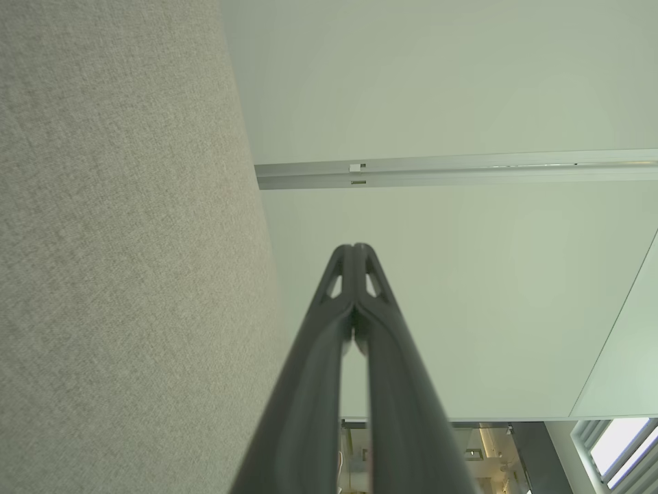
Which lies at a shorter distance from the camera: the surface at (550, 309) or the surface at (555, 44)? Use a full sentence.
Of the surface at (550, 309) and the surface at (555, 44), the one in front from the camera's view is the surface at (555, 44).
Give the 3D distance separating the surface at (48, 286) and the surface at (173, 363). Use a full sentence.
A straight line from the surface at (48, 286) to the surface at (173, 363) would be 11.1 centimetres long.
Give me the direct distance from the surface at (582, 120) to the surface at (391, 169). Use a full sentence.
Going straight from the surface at (582, 120) to the surface at (391, 169) covers 38.5 centimetres.
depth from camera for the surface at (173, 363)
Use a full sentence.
The surface at (173, 363) sits 24.3 centimetres from the camera.
